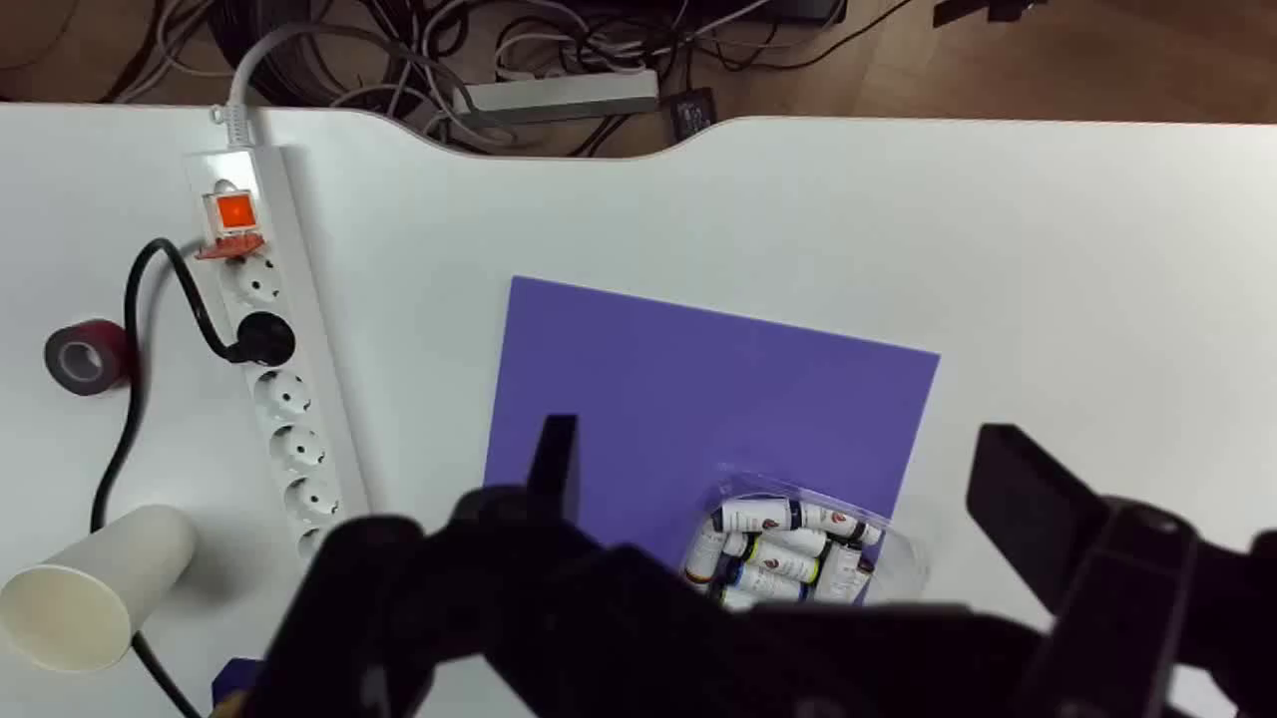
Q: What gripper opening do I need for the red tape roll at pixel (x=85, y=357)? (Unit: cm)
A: Probably around 5.4 centimetres.
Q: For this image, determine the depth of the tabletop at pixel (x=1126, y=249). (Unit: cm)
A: 52.9 centimetres, roughly.
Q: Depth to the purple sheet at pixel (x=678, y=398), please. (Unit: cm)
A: About 56.1 centimetres.
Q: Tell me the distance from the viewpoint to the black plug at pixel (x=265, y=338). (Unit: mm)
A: The depth is 496 millimetres.
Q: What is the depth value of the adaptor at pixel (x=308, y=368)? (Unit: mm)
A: Somewhere near 518 millimetres.
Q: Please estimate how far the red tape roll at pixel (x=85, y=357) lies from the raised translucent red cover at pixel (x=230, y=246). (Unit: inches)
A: Roughly 6.3 inches in a straight line.
